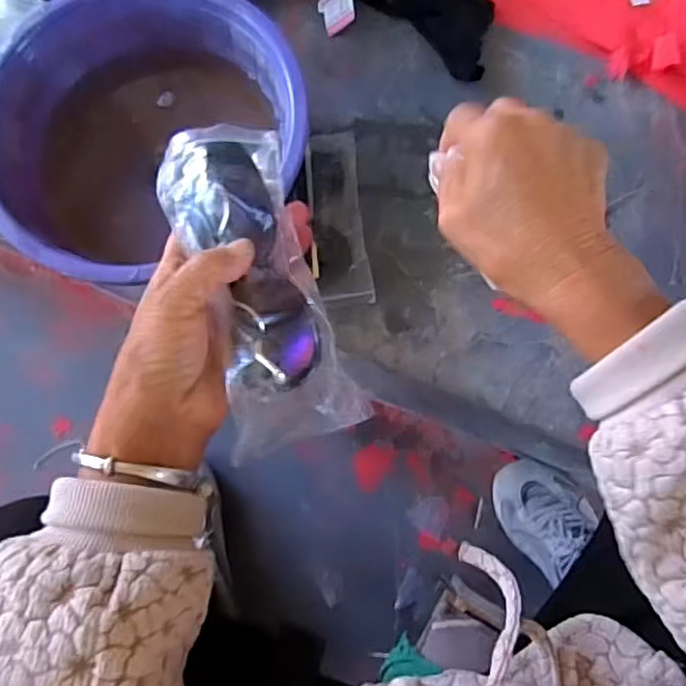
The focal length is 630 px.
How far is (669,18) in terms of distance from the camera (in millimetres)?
656

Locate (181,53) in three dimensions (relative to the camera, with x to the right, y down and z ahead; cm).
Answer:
(-15.5, -28.2, 64.2)

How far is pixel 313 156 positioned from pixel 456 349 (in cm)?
24.5

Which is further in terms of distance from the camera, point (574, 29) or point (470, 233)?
point (574, 29)

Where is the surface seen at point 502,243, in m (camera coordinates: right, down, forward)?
(0.075, -0.045, 0.291)

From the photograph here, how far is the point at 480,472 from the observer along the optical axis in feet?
2.459

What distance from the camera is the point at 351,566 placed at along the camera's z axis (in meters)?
0.740

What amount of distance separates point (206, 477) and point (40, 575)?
48.7cm

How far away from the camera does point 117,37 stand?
63.3cm

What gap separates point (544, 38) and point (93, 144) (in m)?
0.475

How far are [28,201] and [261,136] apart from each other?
32.1 cm

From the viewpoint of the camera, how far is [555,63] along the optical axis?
0.670 m

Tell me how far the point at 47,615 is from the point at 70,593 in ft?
0.037

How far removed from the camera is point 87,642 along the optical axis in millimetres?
258

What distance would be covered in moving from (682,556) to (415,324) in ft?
1.242

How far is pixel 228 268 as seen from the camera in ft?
1.059

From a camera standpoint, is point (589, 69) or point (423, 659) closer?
point (423, 659)

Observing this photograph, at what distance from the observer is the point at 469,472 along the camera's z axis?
751mm

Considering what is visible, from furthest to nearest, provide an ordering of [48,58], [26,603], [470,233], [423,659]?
1. [48,58]
2. [423,659]
3. [470,233]
4. [26,603]

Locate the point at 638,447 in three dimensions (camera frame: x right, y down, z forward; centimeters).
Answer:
(12.4, 4.4, 25.5)

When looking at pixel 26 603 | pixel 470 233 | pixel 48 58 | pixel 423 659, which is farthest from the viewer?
pixel 48 58

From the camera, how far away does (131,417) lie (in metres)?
0.310
